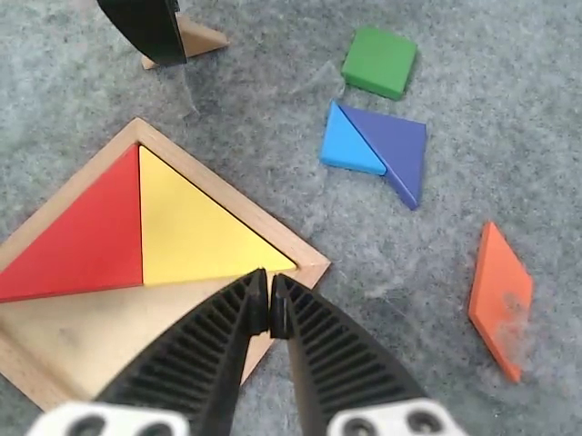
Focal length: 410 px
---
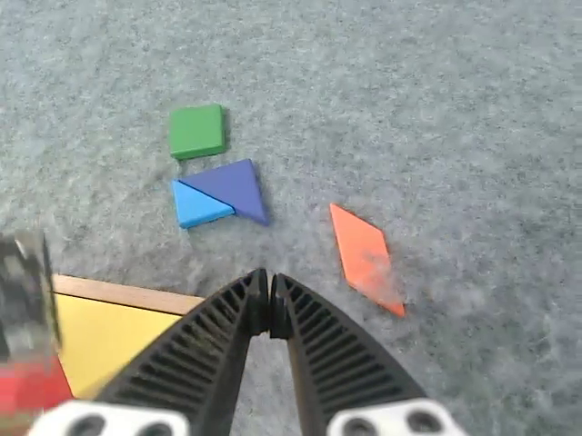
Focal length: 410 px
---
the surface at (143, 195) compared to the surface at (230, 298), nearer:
The surface at (230, 298).
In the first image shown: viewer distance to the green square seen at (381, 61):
9.1 in.
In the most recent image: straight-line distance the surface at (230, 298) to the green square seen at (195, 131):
7.4 in.
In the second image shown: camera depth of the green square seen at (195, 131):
10.9 in.
